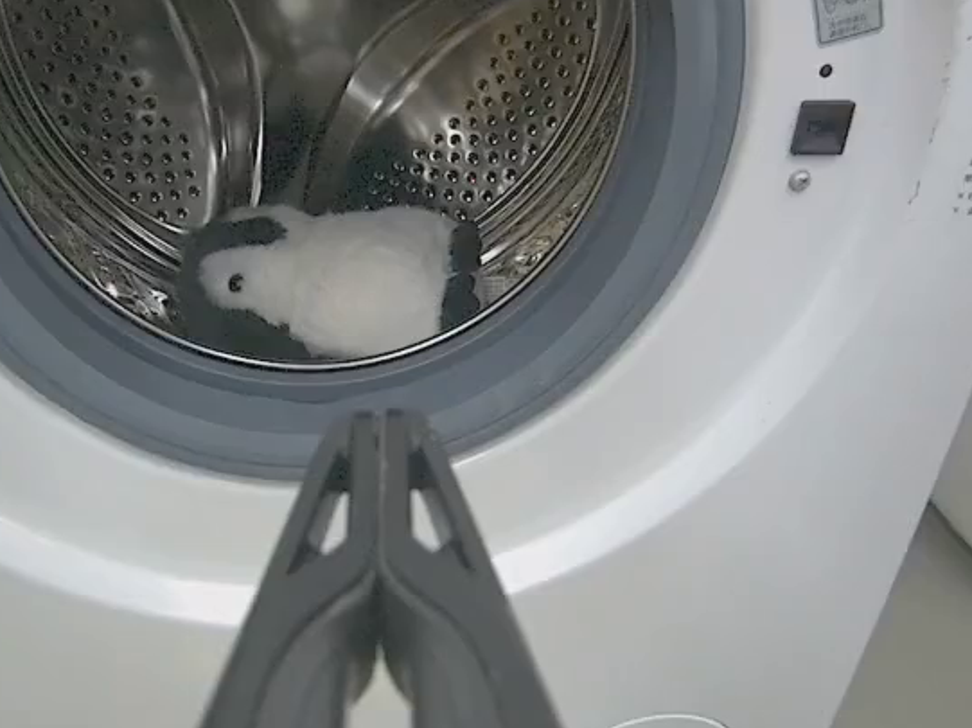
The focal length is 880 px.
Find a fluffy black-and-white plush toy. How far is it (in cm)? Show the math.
Position in the image: (344, 284)
Edge pixels: (178, 280), (475, 284)
Size in the image = sqrt((475 - 178)^2 + (284 - 280)^2) = 297 px
Physical size: about 20.7 cm
Depth = focal length * physical size / size in the image = 880 * 20.7 / 297 = 61.3 cm
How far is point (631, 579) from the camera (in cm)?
44.9
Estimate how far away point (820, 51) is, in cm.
33.6
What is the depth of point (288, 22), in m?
0.679
